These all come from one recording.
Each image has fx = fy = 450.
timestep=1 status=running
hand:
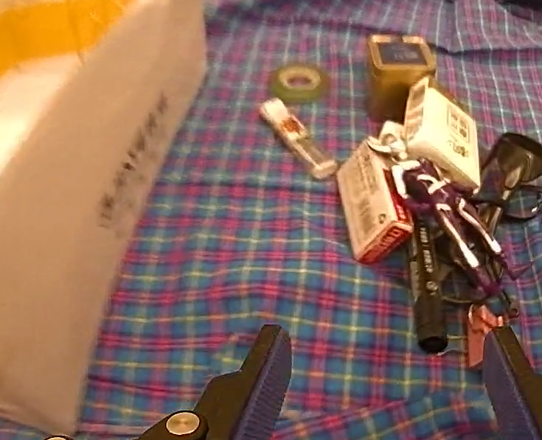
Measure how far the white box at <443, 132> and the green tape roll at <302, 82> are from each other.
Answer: Around 5.2 inches.
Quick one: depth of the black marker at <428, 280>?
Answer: Around 8.6 inches.
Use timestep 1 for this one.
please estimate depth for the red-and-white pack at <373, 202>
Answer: Around 9.9 inches.
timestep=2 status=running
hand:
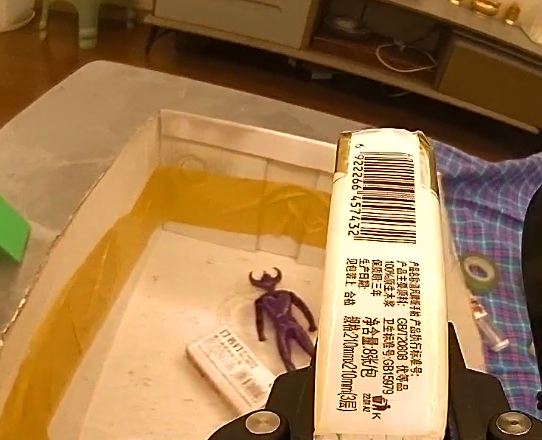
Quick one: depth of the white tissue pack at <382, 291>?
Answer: Around 3.2 inches.
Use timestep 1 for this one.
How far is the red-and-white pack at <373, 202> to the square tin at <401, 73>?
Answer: Around 4.5 inches.
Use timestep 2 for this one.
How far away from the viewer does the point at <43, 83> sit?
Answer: Around 58.8 inches.
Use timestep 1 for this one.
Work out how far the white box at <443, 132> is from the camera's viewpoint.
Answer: Around 10.7 inches.
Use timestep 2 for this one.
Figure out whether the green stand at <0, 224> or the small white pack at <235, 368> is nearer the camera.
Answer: The small white pack.
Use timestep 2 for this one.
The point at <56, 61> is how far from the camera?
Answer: Around 63.7 inches.
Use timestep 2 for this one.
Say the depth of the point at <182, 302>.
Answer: Around 13.9 inches.
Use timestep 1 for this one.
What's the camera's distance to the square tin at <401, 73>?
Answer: Around 12.0 inches.
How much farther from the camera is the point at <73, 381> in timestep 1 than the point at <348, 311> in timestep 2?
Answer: 4.5 inches.
